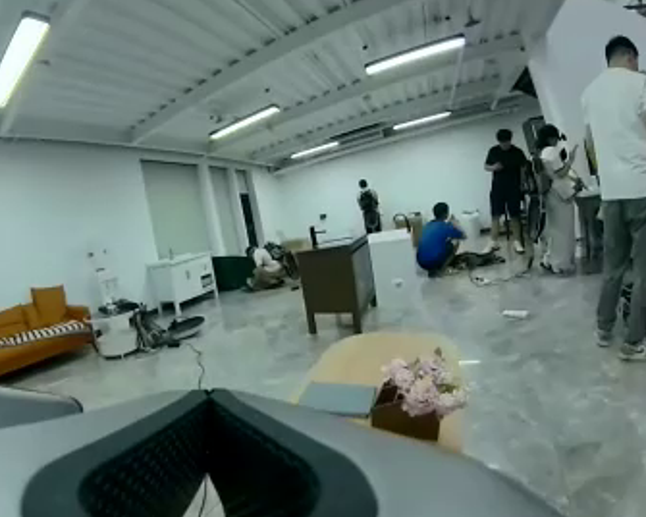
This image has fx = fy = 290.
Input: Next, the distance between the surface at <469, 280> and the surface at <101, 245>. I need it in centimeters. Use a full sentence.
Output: The surface at <469, 280> and the surface at <101, 245> sit about 451.6 cm from each other.
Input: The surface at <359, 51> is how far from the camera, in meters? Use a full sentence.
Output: In this image, the depth of the surface at <359, 51> is roughly 3.176 m.
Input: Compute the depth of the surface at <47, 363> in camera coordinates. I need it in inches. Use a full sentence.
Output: The distance between the lens and the surface at <47, 363> is 78.2 in.
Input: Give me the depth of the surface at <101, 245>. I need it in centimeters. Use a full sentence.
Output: In this image, the depth of the surface at <101, 245> is roughly 302.9 cm.
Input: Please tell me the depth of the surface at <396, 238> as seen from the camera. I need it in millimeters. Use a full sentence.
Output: Relative to the camera, the surface at <396, 238> sits at a depth of 3836 mm.
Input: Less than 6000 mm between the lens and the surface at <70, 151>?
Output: Yes
